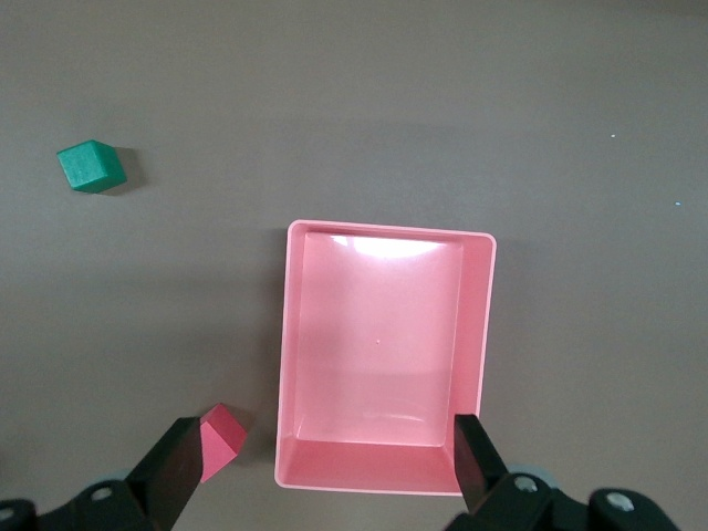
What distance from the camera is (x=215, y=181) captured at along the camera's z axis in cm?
57.3

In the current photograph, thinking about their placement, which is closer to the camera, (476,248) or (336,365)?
(476,248)

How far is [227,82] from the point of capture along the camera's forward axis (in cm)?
56.2

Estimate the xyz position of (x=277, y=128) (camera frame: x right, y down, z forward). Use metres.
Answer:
(-0.106, -0.184, 0.569)

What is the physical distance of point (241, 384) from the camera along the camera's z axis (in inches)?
23.52

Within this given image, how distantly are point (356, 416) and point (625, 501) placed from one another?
1.764 ft

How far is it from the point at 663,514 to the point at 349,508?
0.61m

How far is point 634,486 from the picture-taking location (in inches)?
24.58

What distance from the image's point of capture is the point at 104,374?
59.1 cm

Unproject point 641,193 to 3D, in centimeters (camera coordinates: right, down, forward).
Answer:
(39.4, -10.3, 58.8)

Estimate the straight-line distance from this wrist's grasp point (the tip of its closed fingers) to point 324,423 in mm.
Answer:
469

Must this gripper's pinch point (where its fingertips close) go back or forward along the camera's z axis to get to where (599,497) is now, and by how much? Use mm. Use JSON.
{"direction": "back", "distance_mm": 67}

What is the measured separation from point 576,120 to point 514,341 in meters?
0.32

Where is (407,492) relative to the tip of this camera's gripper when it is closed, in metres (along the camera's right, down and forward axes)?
(0.072, 0.211, 0.346)

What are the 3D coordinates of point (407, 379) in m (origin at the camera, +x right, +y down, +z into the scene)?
(0.072, 0.158, 0.601)

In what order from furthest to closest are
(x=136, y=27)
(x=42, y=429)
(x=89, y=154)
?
(x=42, y=429) > (x=136, y=27) > (x=89, y=154)

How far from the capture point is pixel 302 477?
521 mm

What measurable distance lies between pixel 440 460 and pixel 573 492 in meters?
0.22

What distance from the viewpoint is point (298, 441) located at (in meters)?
0.60

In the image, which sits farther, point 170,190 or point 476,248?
point 170,190

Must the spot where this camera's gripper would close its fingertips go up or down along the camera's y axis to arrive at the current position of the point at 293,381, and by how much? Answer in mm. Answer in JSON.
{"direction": "down", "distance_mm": 92}

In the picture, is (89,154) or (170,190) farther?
(170,190)

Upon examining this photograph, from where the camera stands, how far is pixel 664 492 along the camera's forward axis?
24.66 inches

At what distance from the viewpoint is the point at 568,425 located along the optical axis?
614 mm

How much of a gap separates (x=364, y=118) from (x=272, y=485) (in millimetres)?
529

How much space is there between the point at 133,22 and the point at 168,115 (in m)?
0.13

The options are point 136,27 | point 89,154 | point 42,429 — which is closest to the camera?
point 89,154
